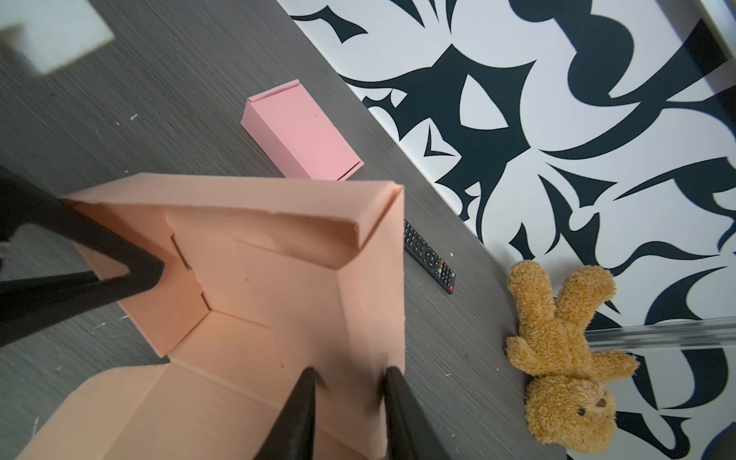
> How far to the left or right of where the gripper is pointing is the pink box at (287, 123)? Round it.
About 8 centimetres left, I think.
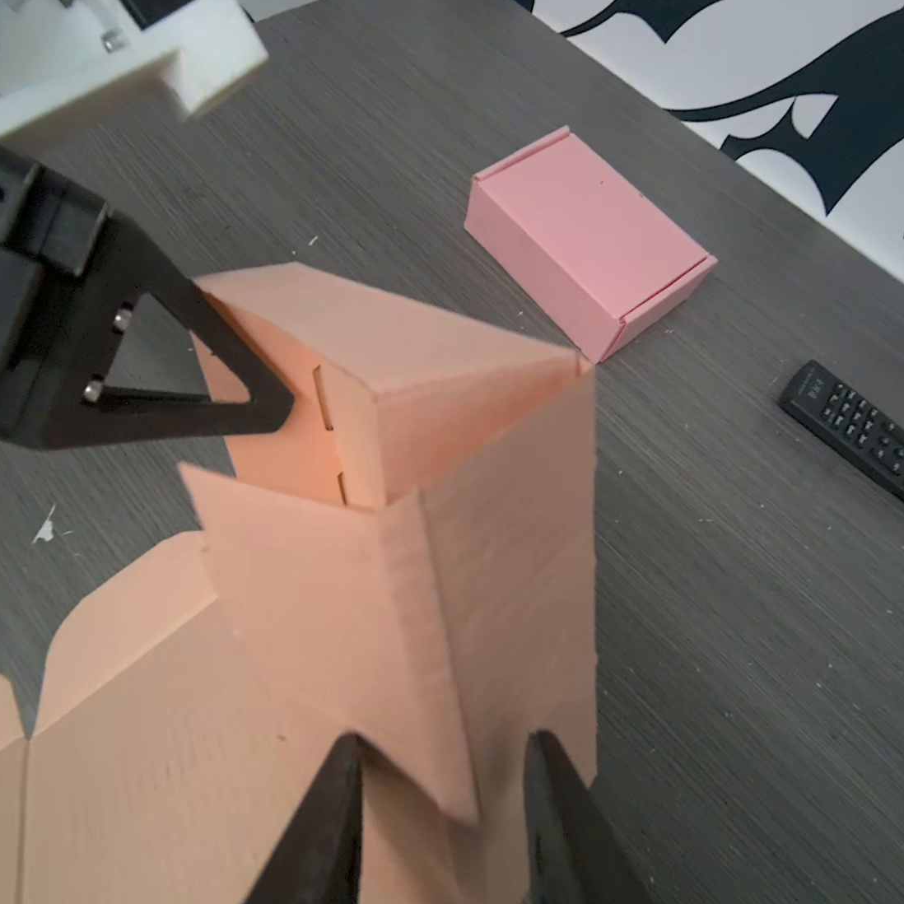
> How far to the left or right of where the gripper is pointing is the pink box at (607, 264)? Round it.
About 11 centimetres right, I think.
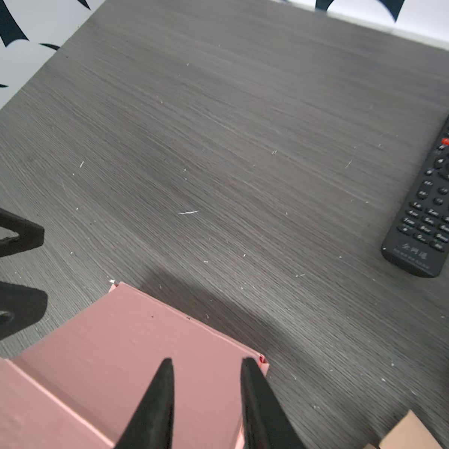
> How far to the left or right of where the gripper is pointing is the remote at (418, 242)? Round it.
About 18 centimetres right, I think.
